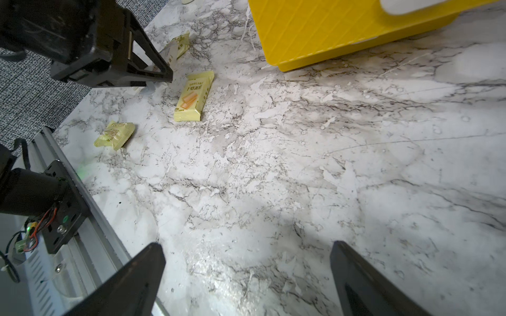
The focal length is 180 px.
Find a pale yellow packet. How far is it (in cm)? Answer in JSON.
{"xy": [195, 91], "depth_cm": 29.3}
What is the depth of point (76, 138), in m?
0.41
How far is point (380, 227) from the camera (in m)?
0.14
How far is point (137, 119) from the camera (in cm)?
35.0
